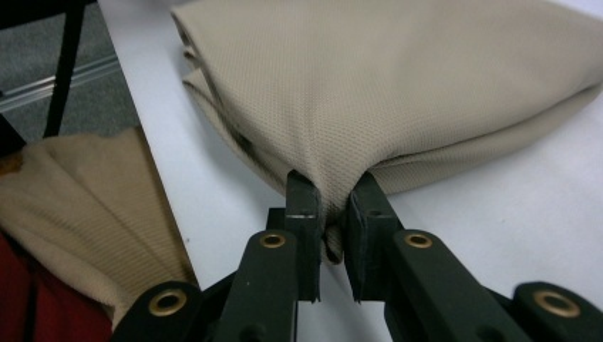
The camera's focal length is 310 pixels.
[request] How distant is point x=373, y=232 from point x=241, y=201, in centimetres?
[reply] 6.9
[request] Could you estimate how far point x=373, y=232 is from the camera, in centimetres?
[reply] 7.2
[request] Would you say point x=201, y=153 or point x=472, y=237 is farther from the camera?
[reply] point x=201, y=153
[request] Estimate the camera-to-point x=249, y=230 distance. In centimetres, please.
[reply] 12.2
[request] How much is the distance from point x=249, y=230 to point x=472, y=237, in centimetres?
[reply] 8.6
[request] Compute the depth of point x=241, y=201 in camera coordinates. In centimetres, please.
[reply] 12.8
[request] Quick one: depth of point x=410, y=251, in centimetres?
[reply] 6.4
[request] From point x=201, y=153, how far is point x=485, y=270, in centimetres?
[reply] 12.5
